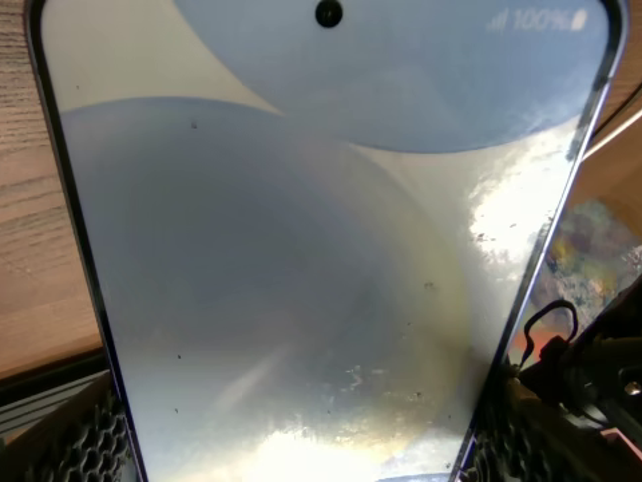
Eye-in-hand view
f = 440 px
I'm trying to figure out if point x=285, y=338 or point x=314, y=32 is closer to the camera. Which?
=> Point x=314, y=32.
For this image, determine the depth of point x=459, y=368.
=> 92 mm.
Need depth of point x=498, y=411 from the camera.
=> 93 mm.
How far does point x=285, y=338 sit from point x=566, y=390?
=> 282 mm.
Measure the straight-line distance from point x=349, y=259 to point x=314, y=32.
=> 37 mm.
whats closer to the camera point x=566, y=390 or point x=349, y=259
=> Point x=349, y=259.
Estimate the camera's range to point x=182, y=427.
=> 94 mm.
